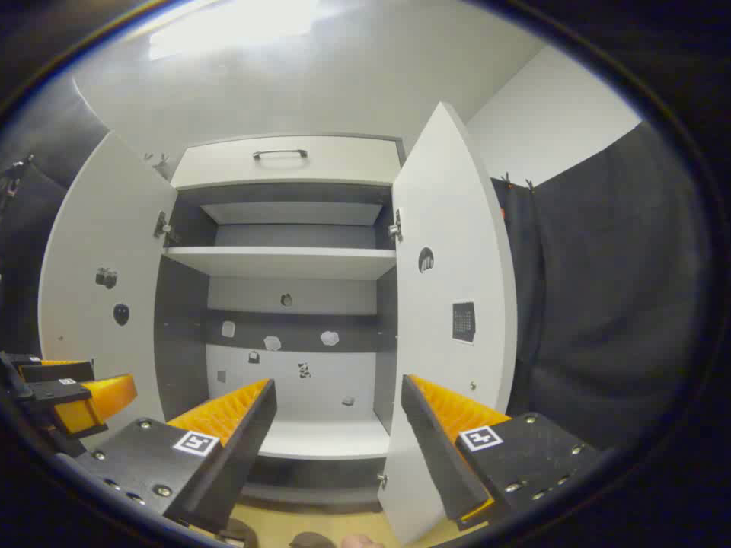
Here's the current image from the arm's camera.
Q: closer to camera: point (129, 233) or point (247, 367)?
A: point (129, 233)
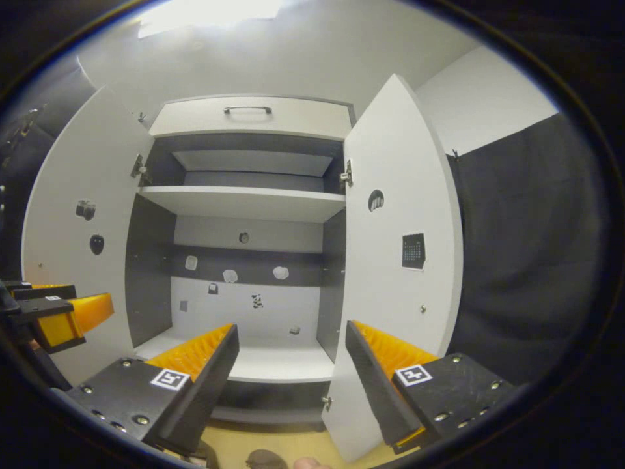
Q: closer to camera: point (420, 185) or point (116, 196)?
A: point (420, 185)
